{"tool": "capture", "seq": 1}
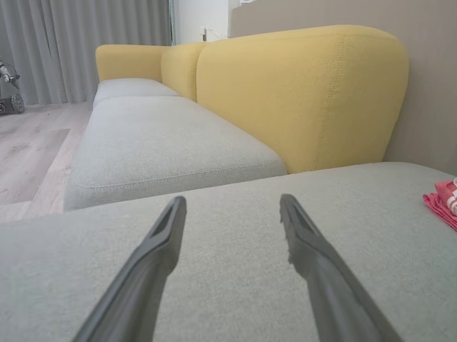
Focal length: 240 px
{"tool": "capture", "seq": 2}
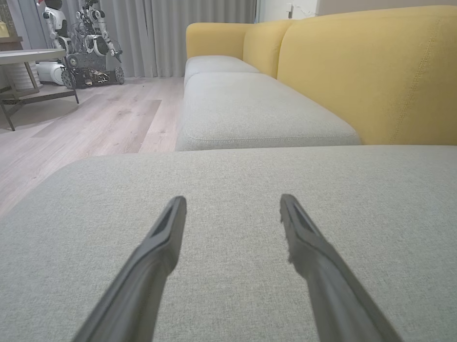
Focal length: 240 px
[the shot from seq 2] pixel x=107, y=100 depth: 2.31 meters
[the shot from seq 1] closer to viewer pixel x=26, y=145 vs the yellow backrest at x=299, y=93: the yellow backrest at x=299, y=93
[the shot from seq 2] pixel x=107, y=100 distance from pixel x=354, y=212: 2.51 meters
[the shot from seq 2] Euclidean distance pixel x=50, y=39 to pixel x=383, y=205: 3.88 meters
